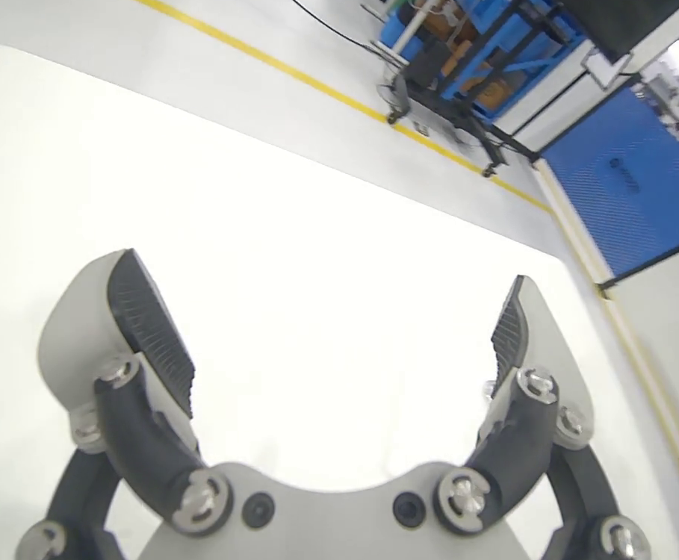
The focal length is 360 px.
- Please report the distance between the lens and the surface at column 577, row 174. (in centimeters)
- The depth is 300.3 cm.
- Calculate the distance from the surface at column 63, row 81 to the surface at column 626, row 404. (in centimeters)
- Looks like 93.8 cm.
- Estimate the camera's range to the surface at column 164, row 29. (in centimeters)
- Around 143.9 cm.
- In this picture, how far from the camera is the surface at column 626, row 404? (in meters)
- That's 0.638 m.
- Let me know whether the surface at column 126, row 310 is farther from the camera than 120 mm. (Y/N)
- N
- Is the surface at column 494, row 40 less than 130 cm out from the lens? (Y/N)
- N
